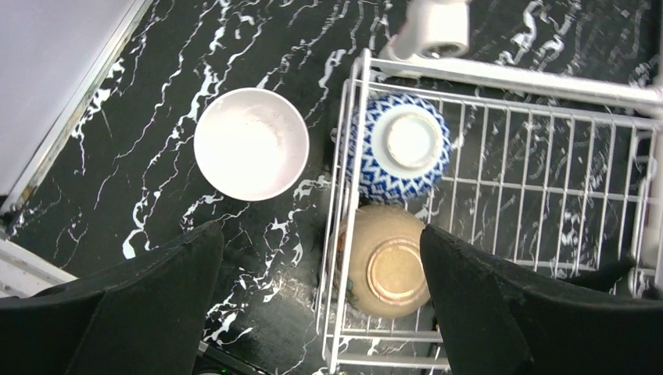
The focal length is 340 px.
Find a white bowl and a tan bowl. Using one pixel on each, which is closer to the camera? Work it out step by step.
White bowl: pixel (252, 132), depth ≈ 36.5 cm
Tan bowl: pixel (388, 288), depth ≈ 29.0 cm
Comparison: 29.0 < 36.5
Closer: tan bowl
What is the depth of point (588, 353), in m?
0.056
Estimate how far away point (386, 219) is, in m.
0.308
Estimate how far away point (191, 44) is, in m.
0.373
